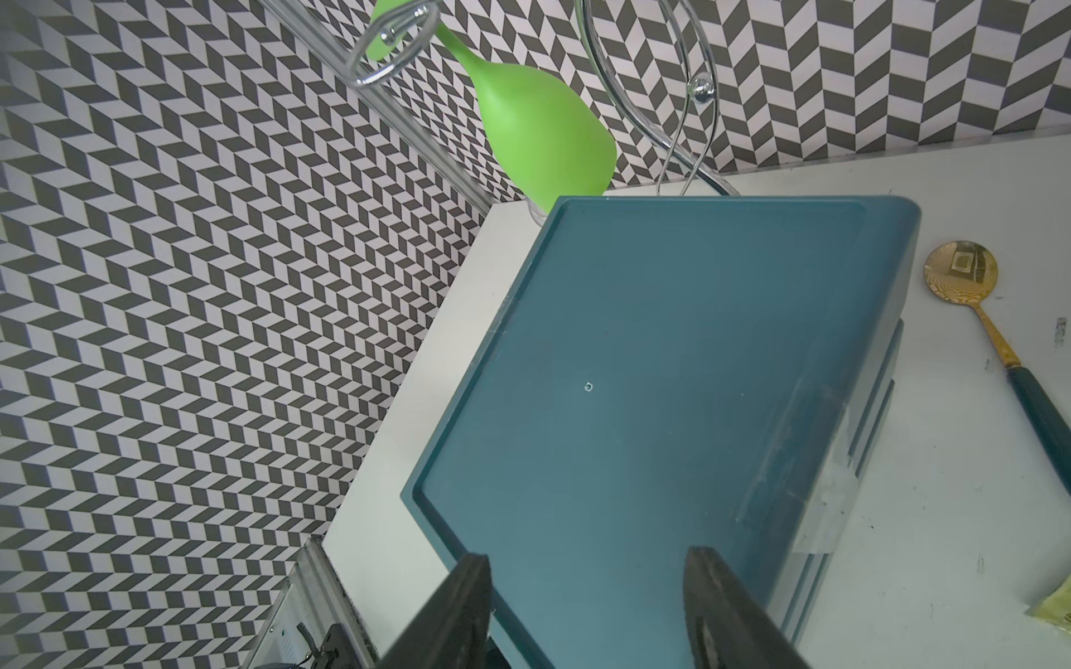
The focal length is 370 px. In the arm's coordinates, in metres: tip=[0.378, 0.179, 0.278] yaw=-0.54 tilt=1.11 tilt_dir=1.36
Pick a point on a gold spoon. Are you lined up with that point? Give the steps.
Gold spoon: at (961, 263)
Going straight down, the gripper lands at: (643, 568)
Error right in the image ≈ 0.204 m
Error up in the image ≈ 0.199 m
Image right, in the arm's axes = (cos(yaw), sin(yaw)) = (cos(-0.54), sin(-0.54)) = (0.858, -0.514)
Image up, in the arm's axes = (-sin(yaw), cos(yaw)) = (0.514, 0.858)
Move = error right × image right + error up × image up = 0.204 × (0.858, -0.514) + 0.199 × (0.514, 0.858) = (0.277, 0.066) m
Target = tip + move = (0.378, 0.179) + (0.277, 0.066) = (0.655, 0.245) m
Length of the move = √(0.277² + 0.066²) = 0.285 m
Lined up (within 0.02 m)? 0.285 ≥ 0.02, so no
